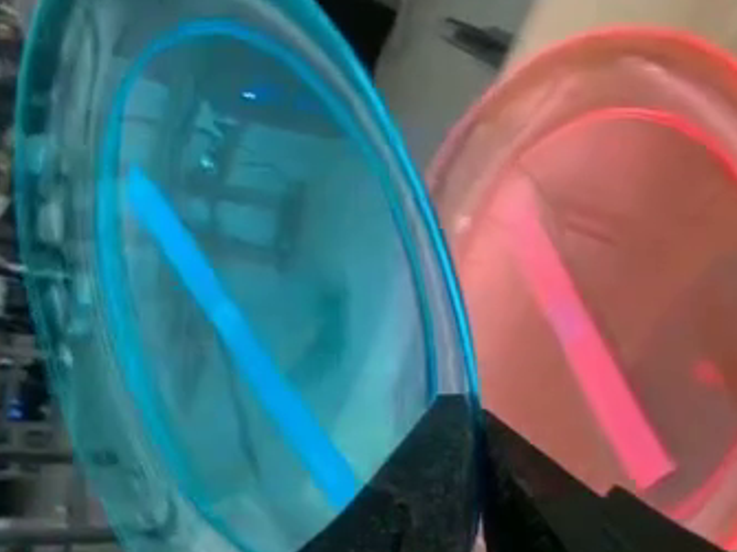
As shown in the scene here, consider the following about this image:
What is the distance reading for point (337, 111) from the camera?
0.447 feet

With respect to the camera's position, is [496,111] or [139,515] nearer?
[139,515]

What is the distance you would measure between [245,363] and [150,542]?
5.1 centimetres

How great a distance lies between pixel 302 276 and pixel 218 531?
0.063 m

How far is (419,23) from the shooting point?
215.4 cm

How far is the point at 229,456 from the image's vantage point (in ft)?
0.533

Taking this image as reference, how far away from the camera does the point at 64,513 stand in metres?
3.589

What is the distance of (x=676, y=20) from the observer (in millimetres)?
186

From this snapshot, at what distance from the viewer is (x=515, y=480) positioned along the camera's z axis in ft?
0.258

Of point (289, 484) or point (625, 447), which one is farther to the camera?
point (625, 447)

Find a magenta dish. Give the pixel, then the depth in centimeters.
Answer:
(652, 295), 17.8 centimeters

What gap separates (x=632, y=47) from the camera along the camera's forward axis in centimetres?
18.7

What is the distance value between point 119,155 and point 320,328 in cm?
6.5

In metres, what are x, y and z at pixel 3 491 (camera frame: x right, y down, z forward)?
(-2.044, 1.210, 4.008)

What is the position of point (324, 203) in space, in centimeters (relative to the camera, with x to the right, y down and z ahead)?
(-0.9, -1.5, 14.5)

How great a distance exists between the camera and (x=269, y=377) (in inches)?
6.18

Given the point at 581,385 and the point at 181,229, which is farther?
the point at 581,385
